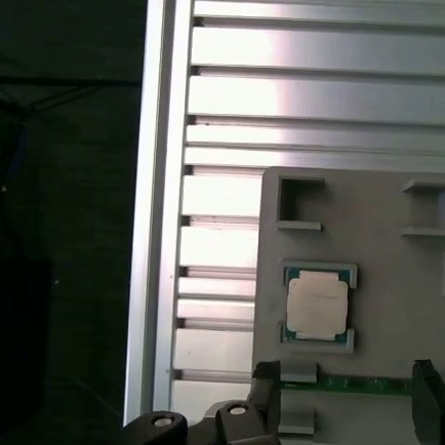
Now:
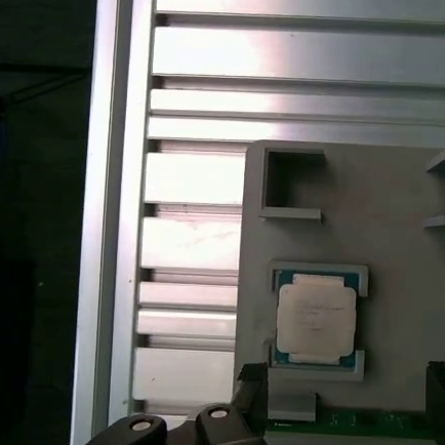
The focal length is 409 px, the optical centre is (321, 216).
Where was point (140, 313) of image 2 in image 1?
[179, 301]
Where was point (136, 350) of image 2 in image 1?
[176, 330]
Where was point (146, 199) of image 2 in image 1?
[183, 212]
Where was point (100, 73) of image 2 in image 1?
[147, 112]
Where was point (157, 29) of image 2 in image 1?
[191, 78]
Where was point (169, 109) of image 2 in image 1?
[201, 141]
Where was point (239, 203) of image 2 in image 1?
[256, 215]
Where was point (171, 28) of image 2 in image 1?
[203, 77]
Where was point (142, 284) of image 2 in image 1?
[180, 279]
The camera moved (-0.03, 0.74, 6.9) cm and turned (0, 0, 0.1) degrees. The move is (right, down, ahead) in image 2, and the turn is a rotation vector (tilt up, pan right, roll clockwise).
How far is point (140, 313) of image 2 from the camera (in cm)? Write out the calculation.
Same point in image 1: (179, 301)
Lens distortion: small
Corrected for the turn = (179, 301) rotated by (0, 0, -0.1) degrees = (179, 301)
Shift in x = 179 - 140 = 39 px
Pixels from centre = 179 - 321 = -142 px
Depth = (focal length * move right - pixels from centre * move ahead) / shift = (409 * (-0.03) - (-142) * 6.9) / 39 = (-12.27 - (-979.8)) / 39 = 967.53 / 39 = 24.8 cm
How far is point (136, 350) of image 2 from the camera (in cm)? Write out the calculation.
Same point in image 1: (176, 330)
Lens distortion: small
Corrected for the turn = (176, 330) rotated by (0, 0, -0.1) degrees = (176, 330)
Shift in x = 176 - 136 = 40 px
Pixels from centre = 176 - 321 = -145 px
Depth = (focal length * move right - pixels from centre * move ahead) / shift = (409 * (-0.03) - (-145) * 6.9) / 40 = (-12.27 - (-1000.5)) / 40 = 988.23 / 40 = 24.7 cm
